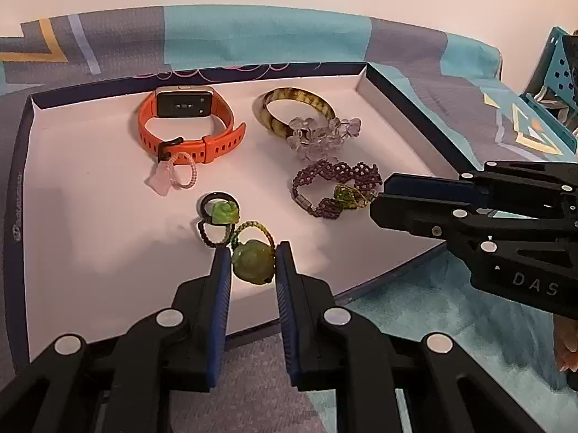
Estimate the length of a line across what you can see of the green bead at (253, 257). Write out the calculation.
Actual span ≈ 1.7 cm
Endpoints: (253, 239), (253, 283)
Apparent span = 283 - 239 = 44 px
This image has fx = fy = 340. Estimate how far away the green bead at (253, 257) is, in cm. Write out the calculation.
Distance = focal length × actual span / apparent span = 340 × 1.7 / 44 = 13.1 cm
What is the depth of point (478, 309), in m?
0.165
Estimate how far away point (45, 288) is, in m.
0.137
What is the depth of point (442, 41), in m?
0.437
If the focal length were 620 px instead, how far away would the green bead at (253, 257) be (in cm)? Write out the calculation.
Distance = focal length × actual span / apparent span = 620 × 1.7 / 44 = 24.0 cm
